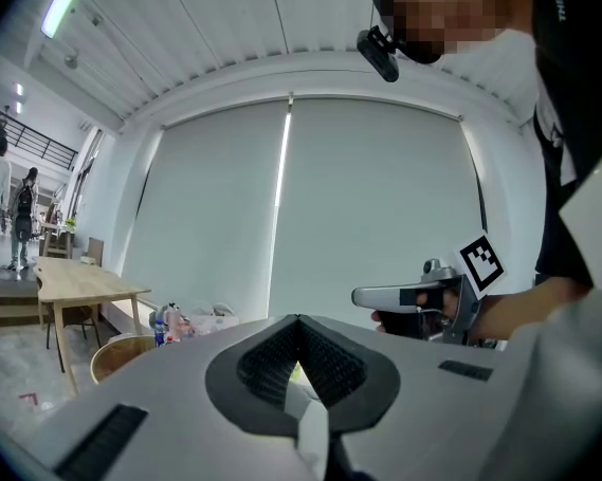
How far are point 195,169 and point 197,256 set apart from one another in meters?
0.82

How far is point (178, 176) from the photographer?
1.28 m

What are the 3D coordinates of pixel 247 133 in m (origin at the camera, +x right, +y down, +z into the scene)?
(-0.479, -0.960, 1.228)

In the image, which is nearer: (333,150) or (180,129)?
(333,150)

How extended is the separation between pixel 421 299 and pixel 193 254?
145.1cm

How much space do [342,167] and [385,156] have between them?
0.36 meters

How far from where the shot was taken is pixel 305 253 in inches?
40.70

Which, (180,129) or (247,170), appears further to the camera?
(180,129)

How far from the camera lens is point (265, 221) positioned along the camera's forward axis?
112.2cm

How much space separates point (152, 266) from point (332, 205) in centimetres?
174.7

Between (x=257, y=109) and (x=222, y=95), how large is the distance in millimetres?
425

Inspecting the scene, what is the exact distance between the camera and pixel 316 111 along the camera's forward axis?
1160 millimetres

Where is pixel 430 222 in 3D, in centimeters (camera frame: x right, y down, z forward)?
(90.7, -12.1, 95.4)

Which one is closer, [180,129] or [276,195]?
[276,195]

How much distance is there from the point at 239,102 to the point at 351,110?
3.582 feet

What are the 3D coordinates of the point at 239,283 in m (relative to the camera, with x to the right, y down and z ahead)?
(-0.447, 0.321, 1.109)

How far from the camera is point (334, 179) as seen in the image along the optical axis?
1069 mm

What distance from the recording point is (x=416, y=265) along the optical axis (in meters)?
0.94

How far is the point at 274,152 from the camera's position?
1.17 meters

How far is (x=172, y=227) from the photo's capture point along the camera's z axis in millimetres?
1227

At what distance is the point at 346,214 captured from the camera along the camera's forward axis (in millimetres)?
1031
